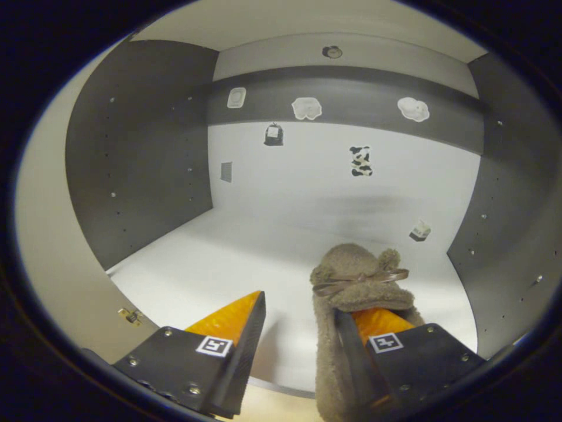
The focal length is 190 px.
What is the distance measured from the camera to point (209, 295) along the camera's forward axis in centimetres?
19.4

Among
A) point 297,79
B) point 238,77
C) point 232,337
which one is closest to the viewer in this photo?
point 232,337

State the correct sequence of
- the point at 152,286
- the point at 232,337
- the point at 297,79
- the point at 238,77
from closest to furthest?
the point at 232,337, the point at 152,286, the point at 297,79, the point at 238,77

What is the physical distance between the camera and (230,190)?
1.234 feet

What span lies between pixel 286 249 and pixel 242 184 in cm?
16.8

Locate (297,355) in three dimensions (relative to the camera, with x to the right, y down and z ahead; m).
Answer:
(0.011, 0.155, 0.128)

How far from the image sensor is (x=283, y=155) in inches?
11.74

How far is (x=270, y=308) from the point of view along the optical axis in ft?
0.608

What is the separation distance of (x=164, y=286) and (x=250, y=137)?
296 mm

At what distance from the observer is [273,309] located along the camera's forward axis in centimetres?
18.5

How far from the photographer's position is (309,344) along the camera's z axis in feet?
0.461

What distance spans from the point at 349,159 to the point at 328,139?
0.156ft

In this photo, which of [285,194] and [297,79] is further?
[285,194]

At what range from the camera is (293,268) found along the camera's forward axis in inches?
9.78

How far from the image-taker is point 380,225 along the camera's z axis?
0.281 m

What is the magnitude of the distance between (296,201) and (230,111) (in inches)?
9.07

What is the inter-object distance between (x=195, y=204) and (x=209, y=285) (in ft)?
0.710

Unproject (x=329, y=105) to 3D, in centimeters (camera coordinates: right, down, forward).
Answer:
(6.8, -17.9, 23.2)

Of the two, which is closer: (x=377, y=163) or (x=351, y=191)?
(x=377, y=163)

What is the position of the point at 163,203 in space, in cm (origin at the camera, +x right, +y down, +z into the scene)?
(-20.7, -1.7, 28.3)

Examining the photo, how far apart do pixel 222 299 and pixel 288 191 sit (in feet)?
0.722

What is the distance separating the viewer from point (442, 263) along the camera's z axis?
8.80 inches

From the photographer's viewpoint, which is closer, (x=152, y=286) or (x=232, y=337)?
(x=232, y=337)
